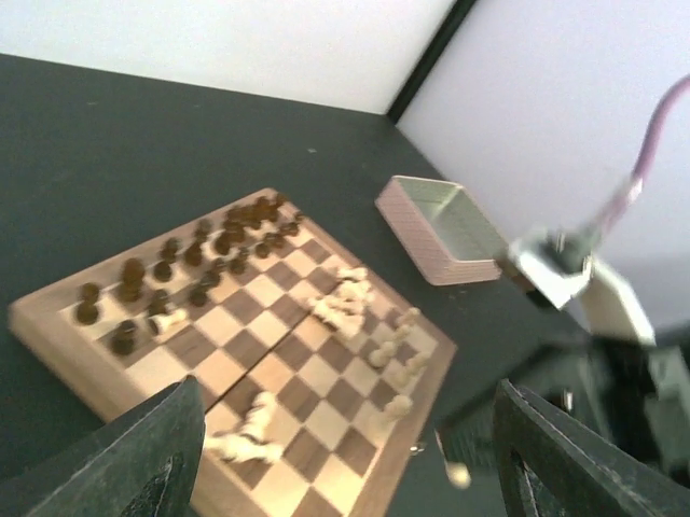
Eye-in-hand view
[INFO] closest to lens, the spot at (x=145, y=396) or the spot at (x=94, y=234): The spot at (x=145, y=396)
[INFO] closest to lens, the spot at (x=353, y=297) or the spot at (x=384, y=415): The spot at (x=384, y=415)
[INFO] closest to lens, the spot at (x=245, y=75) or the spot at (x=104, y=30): The spot at (x=104, y=30)
